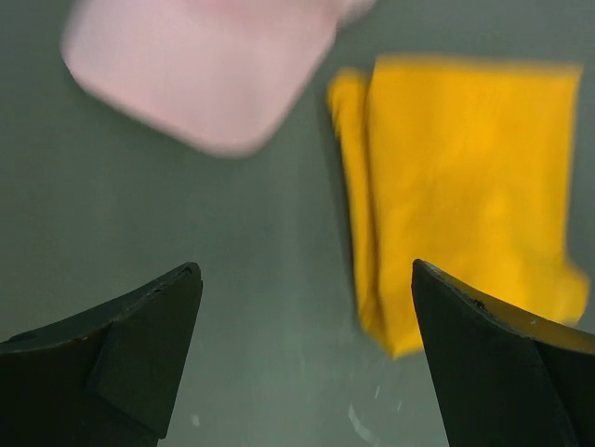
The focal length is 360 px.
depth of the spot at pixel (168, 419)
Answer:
around 116 mm
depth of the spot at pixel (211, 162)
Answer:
around 263 mm
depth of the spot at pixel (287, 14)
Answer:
around 246 mm
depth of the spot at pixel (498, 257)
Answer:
around 260 mm
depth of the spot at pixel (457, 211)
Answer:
around 264 mm
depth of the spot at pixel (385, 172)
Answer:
around 258 mm
